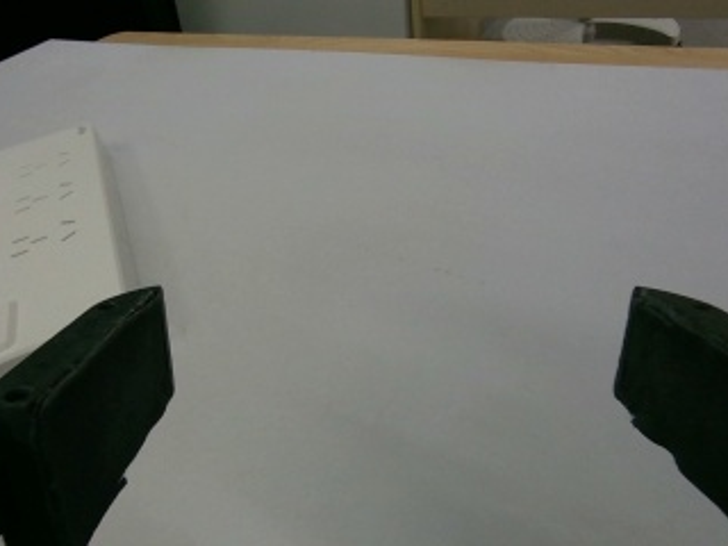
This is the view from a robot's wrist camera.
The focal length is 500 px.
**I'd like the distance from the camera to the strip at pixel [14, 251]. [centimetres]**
It's roughly 22.9 centimetres from the lens.

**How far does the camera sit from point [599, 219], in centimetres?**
About 23.1 centimetres.

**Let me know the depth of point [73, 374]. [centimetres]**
I'd say 6.5 centimetres.

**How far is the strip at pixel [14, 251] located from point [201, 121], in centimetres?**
About 18.2 centimetres apart.

